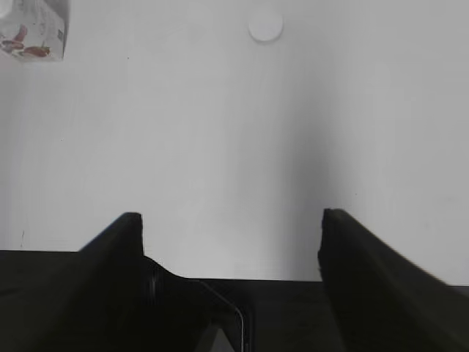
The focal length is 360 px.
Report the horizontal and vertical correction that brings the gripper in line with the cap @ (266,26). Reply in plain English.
Needs 4.4 centimetres right and 4.4 centimetres up to point at the cap @ (266,26).
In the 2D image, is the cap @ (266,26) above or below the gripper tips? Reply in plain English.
The cap @ (266,26) appears above the gripper tips in the 2D image.
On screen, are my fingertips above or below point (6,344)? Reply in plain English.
In the image, the fingertips are above point (6,344).
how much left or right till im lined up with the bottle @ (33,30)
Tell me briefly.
Roughly 19.8 centimetres left.
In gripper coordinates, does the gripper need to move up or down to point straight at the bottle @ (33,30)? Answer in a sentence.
In the gripper frame, pointing straight at the bottle @ (33,30) requires the gripper to move up.
